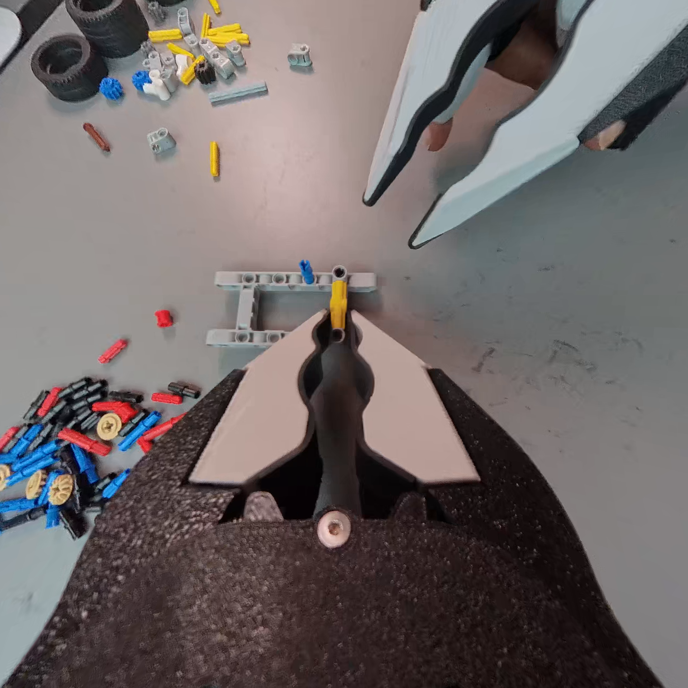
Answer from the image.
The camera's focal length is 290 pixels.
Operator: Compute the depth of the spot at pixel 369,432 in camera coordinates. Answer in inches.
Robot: 2.9 inches
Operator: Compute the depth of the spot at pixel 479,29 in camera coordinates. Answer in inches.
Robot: 4.0 inches
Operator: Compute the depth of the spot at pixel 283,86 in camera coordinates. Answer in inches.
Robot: 7.7 inches
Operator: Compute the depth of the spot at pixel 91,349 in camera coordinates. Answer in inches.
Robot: 6.4 inches
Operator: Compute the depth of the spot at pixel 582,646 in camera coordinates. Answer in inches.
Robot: 1.6 inches
